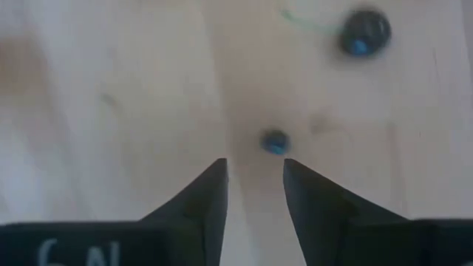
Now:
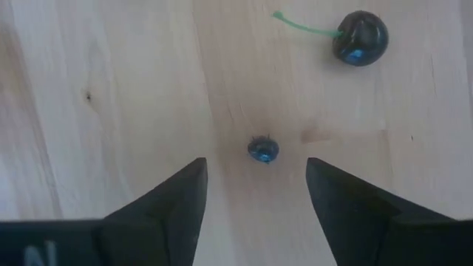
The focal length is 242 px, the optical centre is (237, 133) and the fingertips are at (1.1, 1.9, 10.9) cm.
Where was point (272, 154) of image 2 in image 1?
[284, 145]
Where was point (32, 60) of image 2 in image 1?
[55, 68]
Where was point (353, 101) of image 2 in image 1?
[359, 92]
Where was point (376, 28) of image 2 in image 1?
[379, 20]
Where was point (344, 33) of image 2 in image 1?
[348, 27]
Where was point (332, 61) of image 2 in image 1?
[338, 54]
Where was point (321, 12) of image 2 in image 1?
[326, 10]
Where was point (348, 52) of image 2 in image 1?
[352, 42]
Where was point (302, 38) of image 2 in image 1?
[309, 33]
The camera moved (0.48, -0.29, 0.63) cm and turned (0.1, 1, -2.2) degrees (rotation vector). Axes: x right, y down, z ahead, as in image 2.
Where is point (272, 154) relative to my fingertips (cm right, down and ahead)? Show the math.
Same point in image 1: (284, 145)
Lens distortion: small
With the camera's turn undone = (284, 145) rotated by (-0.1, -1, 2.2) degrees = (279, 147)
Shift in x = 279 − 272 = 7 px, too small to triangulate
Depth ≈ 12.1 cm
Right of the camera = (x − centre x) × depth / focal length = (272 − 237) × 12.1 / 242 = 1.8 cm
Down from the camera = (y − centre y) × depth / focal length = (154 − 133) × 12.1 / 242 = 1.1 cm
From the fingertips = (right, down, depth) − fingertips = (1.8, 1.1, 12.1) − (1.1, 1.9, 10.9) = (0.7, -0.8, 1.2) cm
Between the fingers? maybe
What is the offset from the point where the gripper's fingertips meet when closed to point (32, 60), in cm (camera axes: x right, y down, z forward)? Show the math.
Same point in image 1: (55, 68)
Lens distortion: small
With the camera's turn undone = (55, 68) rotated by (-0.1, -1, 2.2) degrees = (51, 60)
Shift in x = 51 − 32 = 19 px
Pixels from centre = 51 − 237 = -186 px
Depth = (focal length × move right − pixels from centre × move ahead) / shift = (242 × 0.48 − (-186) × 0.63) / 19 = (116.16 − (-117.18)) / 19 = 233.34 / 19 = 12.3 cm
Right of the camera ≈ -10.6 cm
Down from the camera ≈ -3.7 cm
From the fingertips = (right, down, depth) − fingertips = (-10.6, -3.7, 12.3) − (1.1, 1.9, 10.9) = (-11.7, -5.6, 1.4) cm
Between the fingers? no
